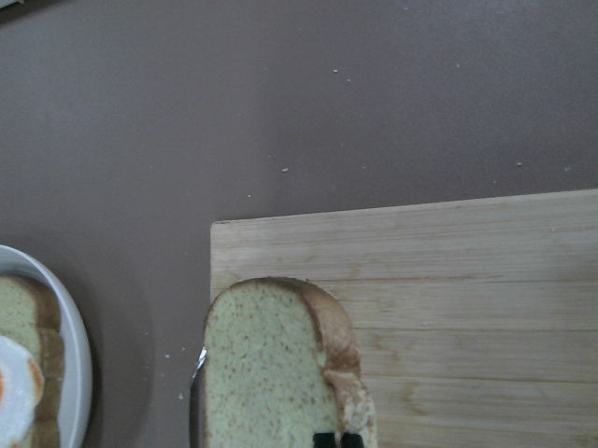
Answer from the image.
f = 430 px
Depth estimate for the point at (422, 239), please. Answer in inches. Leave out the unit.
8.9
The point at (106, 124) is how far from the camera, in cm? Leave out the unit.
33.0
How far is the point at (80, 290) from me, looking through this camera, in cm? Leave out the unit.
31.5
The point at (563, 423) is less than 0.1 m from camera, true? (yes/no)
No
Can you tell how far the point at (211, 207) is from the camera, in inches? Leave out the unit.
11.4
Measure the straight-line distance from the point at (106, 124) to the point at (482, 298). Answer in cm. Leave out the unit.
28.8
